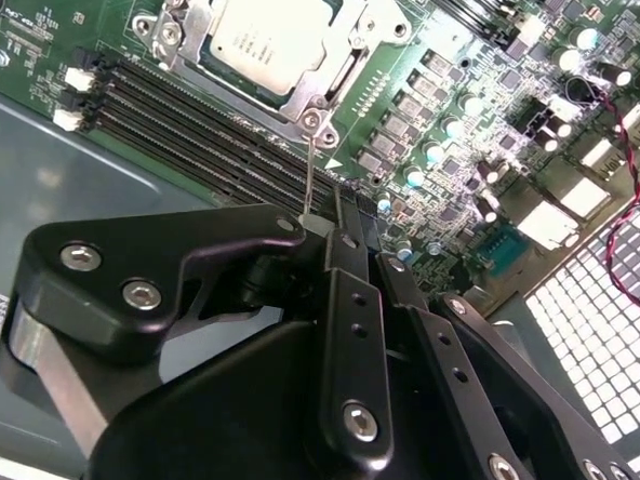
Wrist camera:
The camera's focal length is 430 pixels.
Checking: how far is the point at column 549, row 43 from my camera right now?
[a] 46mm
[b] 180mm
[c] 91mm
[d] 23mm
b
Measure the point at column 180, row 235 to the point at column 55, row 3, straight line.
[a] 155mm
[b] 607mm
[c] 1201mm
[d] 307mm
a
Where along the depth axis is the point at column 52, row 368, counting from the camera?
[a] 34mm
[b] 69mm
b
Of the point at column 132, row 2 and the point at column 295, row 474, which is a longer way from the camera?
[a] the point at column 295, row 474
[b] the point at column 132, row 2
b
